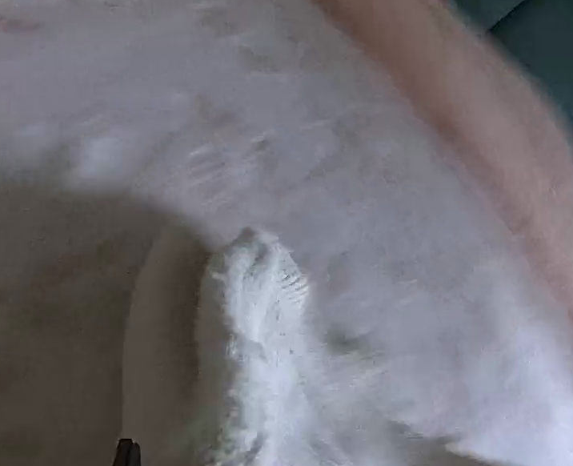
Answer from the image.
1. The spot at (380, 401) is how far from the spot at (196, 154), in mm?
237 millimeters.
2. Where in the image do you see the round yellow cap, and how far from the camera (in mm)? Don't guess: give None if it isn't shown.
None
3. Check whether the camera can see a white fluffy garment. Reply YES or NO.
YES.
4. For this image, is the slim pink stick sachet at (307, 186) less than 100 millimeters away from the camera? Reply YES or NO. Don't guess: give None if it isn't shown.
None
